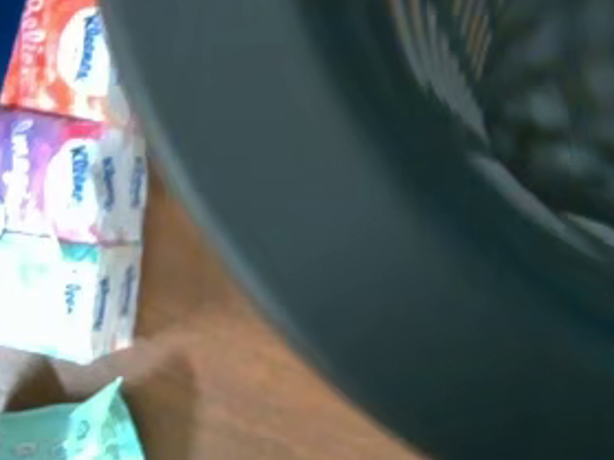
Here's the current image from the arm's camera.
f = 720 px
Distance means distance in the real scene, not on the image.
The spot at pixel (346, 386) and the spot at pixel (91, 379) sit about 334 mm from each other.
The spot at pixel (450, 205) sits 61 mm from the camera.
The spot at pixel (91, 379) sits 367 mm from the camera.
